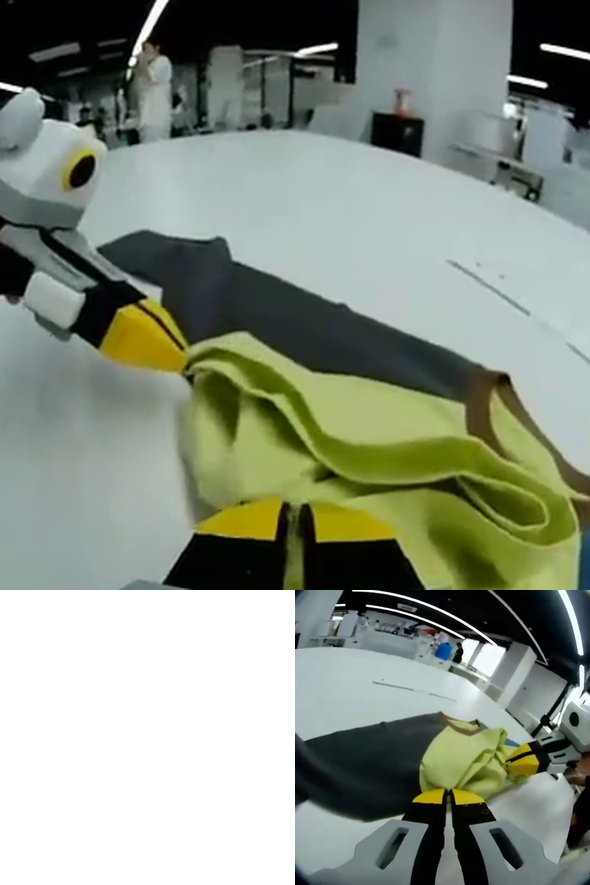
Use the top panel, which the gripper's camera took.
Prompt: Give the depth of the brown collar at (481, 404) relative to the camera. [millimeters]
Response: ~204 millimeters

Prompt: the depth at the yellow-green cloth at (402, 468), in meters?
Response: ~0.118 meters

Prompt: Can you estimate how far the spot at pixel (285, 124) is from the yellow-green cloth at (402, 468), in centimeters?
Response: ~552.0 centimeters

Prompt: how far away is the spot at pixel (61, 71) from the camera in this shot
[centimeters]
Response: ~374.1 centimeters

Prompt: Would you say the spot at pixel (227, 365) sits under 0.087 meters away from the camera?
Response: no

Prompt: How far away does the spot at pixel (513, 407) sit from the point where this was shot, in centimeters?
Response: ~20.1 centimeters

